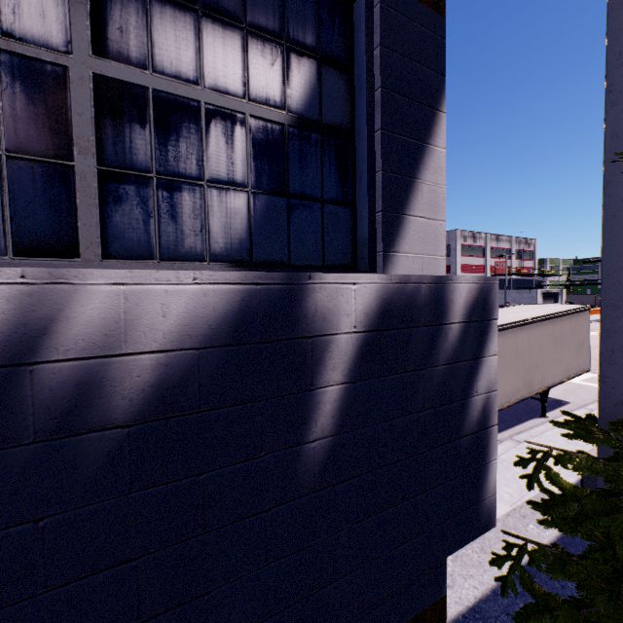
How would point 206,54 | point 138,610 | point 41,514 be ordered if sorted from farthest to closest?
1. point 206,54
2. point 138,610
3. point 41,514

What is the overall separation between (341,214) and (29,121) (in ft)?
4.19

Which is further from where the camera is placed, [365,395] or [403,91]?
[403,91]

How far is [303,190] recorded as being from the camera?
1.55 metres

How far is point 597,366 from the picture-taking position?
19969mm

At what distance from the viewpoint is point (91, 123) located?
113cm

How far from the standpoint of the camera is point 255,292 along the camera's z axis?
110cm

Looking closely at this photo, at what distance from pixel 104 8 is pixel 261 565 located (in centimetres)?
213

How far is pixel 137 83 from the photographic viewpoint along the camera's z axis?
1199mm

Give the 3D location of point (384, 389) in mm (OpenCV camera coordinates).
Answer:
(333, 355, 1413)

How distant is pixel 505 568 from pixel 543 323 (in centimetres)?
892

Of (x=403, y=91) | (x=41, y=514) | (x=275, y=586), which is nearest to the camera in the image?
(x=41, y=514)

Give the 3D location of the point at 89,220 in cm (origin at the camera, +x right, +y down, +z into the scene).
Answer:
(-81, -33, 114)

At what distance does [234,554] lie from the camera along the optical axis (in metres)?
1.10

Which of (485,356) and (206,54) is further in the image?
(485,356)

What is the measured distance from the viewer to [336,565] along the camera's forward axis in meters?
1.31

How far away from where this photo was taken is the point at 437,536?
162cm

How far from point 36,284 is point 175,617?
1.12 metres

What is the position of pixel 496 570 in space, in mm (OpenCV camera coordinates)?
(3204, 4483, 5383)

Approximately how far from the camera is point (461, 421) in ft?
5.54

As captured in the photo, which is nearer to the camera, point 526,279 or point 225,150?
point 225,150

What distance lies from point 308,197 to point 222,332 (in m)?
0.87

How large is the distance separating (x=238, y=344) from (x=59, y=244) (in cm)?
72
